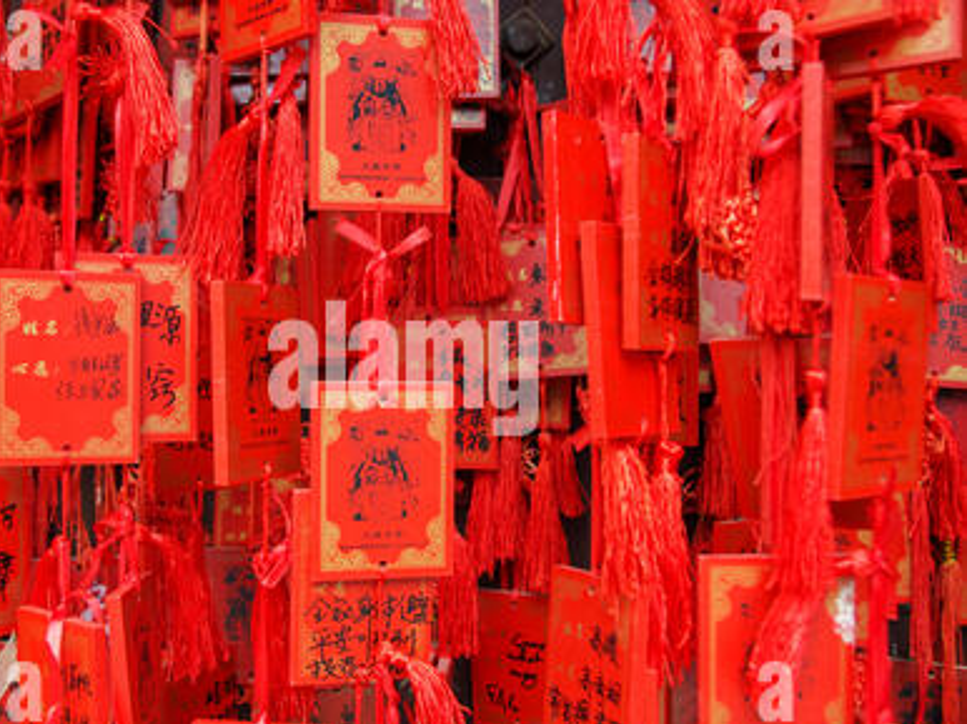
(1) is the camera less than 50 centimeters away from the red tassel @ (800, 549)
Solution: no
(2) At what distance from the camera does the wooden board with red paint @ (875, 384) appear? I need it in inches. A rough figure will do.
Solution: 31 inches
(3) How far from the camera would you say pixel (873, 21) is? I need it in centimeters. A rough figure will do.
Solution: 76 centimeters
